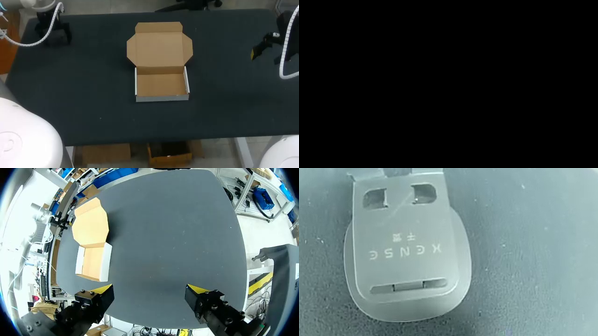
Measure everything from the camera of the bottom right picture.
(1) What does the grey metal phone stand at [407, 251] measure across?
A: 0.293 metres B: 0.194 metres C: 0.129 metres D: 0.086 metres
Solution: D
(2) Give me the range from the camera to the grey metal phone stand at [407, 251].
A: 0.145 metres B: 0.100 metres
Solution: B
